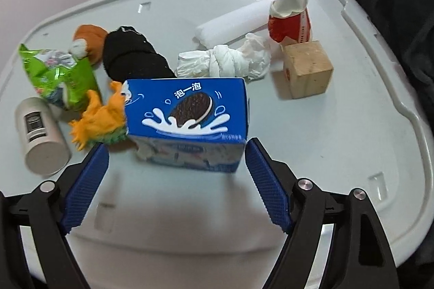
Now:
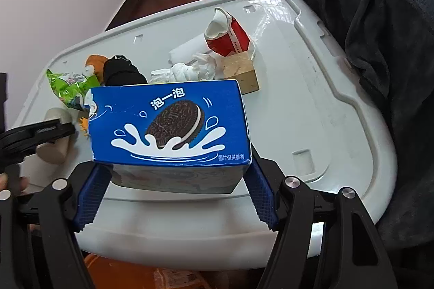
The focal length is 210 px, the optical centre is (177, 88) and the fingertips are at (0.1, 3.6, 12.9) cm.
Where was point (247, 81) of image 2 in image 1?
[318, 81]
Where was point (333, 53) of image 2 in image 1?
[390, 58]
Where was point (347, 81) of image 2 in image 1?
[406, 92]
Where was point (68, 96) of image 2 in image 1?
[47, 87]
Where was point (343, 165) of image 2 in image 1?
[405, 188]
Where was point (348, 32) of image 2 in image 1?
[413, 41]
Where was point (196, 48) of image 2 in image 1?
[235, 27]
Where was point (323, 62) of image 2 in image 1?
[383, 67]
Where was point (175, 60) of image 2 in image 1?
[206, 39]
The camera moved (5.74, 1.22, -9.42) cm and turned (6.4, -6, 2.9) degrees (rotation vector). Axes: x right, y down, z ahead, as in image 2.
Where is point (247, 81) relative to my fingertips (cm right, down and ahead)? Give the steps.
Match in image 1: (318, 81)
Lens distortion: too large to triangulate
Depth by eye ≈ 23.3 cm
Right of the camera ≈ 8.1 cm
Down from the camera ≈ -0.9 cm
Offset = (right, down, depth) − fingertips = (8.1, -0.9, 23.3) − (0.1, 3.6, 12.9) = (8.0, -4.5, 10.4) cm
Between the fingers? no
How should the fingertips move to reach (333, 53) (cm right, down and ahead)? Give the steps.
Match in image 1: (390, 58)
Lens distortion: too large to triangulate
Depth by eye ≈ 22.0 cm
Right of the camera ≈ 20.7 cm
Down from the camera ≈ -4.6 cm
Offset = (right, down, depth) − fingertips = (20.7, -4.6, 22.0) − (0.1, 3.6, 12.9) = (20.6, -8.2, 9.1) cm
Between the fingers? no
